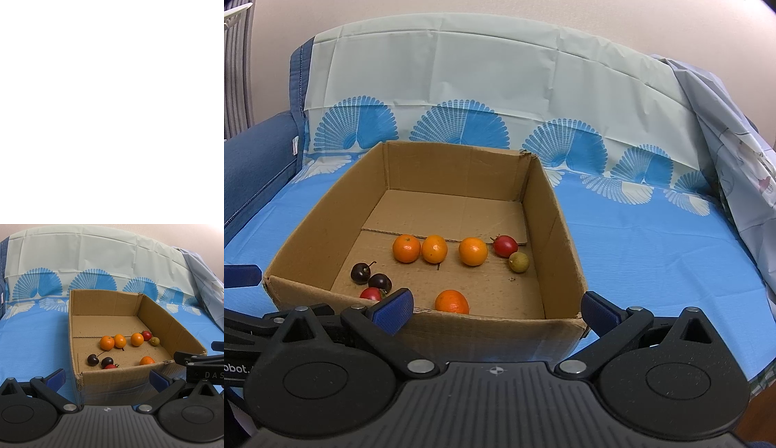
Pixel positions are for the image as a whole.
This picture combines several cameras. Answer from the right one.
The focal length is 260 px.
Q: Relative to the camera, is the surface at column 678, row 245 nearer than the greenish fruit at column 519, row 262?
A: no
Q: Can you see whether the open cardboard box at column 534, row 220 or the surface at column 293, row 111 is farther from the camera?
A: the surface at column 293, row 111
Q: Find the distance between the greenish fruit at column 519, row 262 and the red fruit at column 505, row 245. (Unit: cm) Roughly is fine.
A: 3 centimetres
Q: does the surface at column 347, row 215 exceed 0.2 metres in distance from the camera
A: yes
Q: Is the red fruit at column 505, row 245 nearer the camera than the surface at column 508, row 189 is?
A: yes
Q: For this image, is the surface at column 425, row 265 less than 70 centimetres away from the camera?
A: yes
